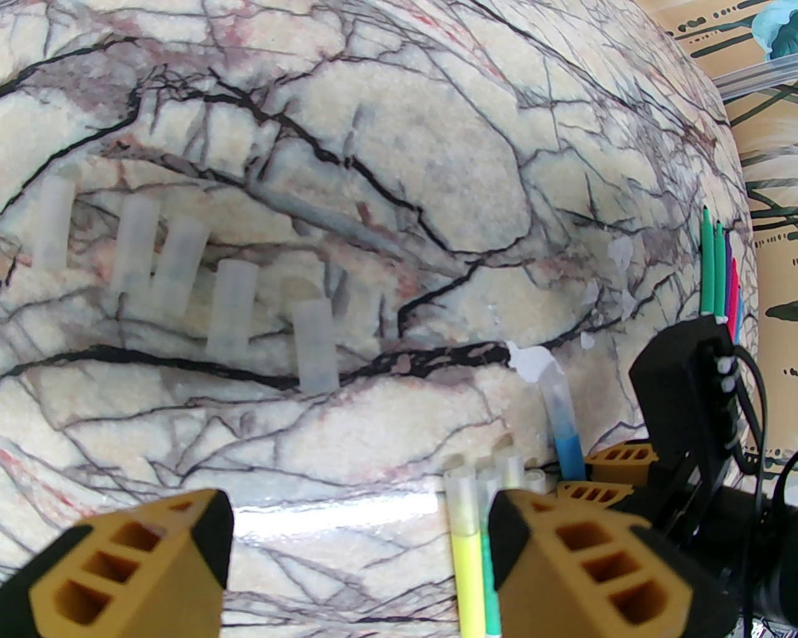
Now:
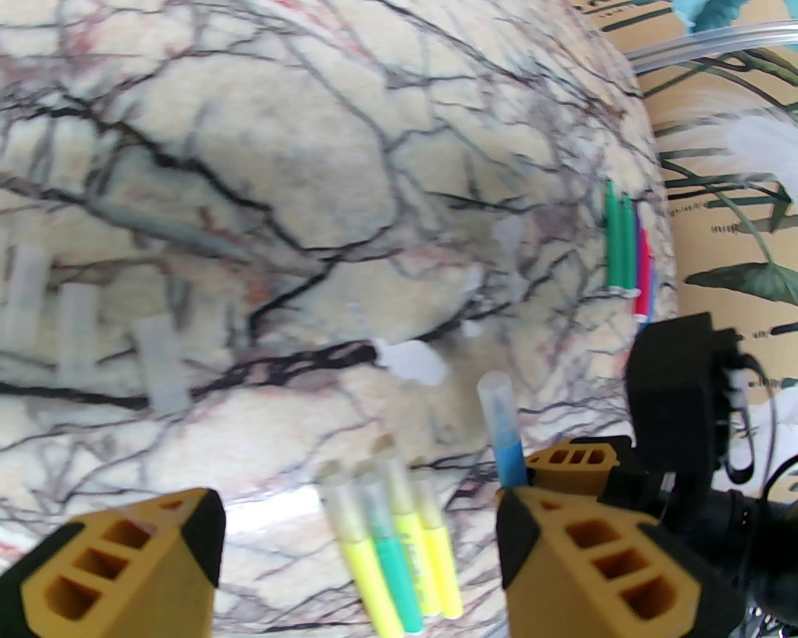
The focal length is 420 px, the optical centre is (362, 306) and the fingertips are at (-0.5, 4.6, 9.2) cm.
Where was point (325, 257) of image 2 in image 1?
[469, 260]
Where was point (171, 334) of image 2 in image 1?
[327, 319]
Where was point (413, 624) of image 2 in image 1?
[493, 626]
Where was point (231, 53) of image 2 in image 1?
[381, 62]
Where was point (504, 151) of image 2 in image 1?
[618, 174]
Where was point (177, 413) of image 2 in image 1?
[322, 395]
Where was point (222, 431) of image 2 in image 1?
[362, 417]
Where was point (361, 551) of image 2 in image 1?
[469, 545]
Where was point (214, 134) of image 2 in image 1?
[370, 136]
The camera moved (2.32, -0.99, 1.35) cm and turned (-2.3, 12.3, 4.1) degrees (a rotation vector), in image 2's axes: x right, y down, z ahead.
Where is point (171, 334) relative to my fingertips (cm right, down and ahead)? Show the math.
Match in image 1: (327, 319)
Lens distortion: too large to triangulate
Estimated depth ≈ 14.8 cm
Right of the camera ≈ -7.3 cm
Down from the camera ≈ 1.1 cm
Offset = (right, down, depth) − fingertips = (-7.3, 1.1, 14.8) − (-0.5, 4.6, 9.2) = (-6.8, -3.5, 5.6) cm
If I closed now, would that point be between the fingertips? no
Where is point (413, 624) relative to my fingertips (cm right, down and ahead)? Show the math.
Match in image 1: (493, 626)
Lens distortion: too large to triangulate
Estimated depth ≈ 19.6 cm
Right of the camera ≈ 3.1 cm
Down from the camera ≈ 19.7 cm
Offset = (right, down, depth) − fingertips = (3.1, 19.7, 19.6) − (-0.5, 4.6, 9.2) = (3.6, 15.1, 10.4) cm
If I closed now, would that point be between the fingertips? no
